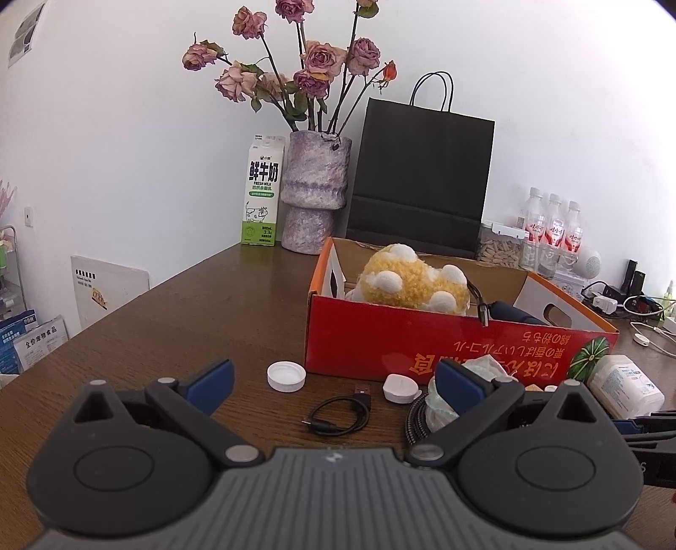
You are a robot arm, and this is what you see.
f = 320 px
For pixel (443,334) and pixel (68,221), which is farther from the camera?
pixel (68,221)
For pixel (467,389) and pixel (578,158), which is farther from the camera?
pixel (578,158)
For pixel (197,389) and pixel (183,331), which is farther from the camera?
pixel (183,331)
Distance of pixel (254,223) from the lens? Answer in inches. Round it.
25
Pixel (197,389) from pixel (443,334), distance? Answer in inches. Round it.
7
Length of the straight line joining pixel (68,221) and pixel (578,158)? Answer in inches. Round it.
62
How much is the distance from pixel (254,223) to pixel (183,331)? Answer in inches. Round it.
15
